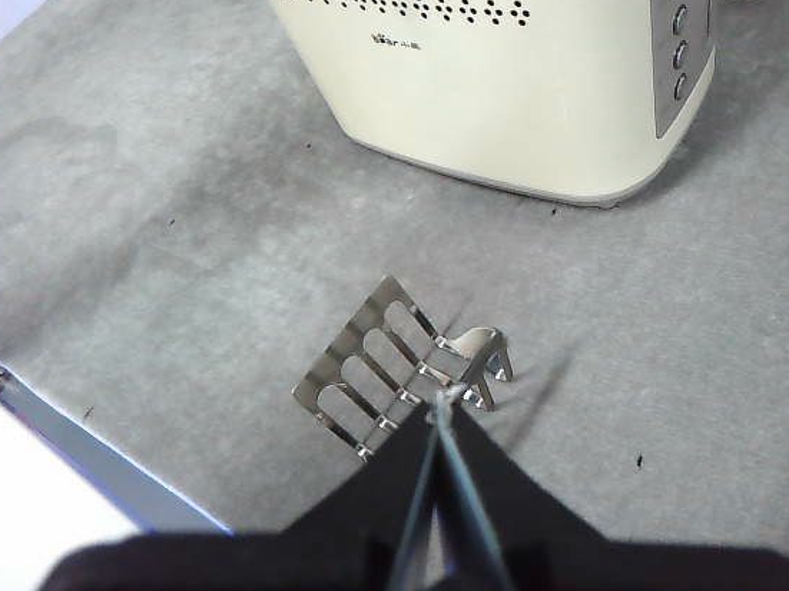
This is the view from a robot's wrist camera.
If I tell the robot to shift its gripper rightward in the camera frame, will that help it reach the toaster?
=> Yes
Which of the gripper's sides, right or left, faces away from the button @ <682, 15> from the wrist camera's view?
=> Left
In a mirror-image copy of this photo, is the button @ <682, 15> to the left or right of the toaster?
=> Left
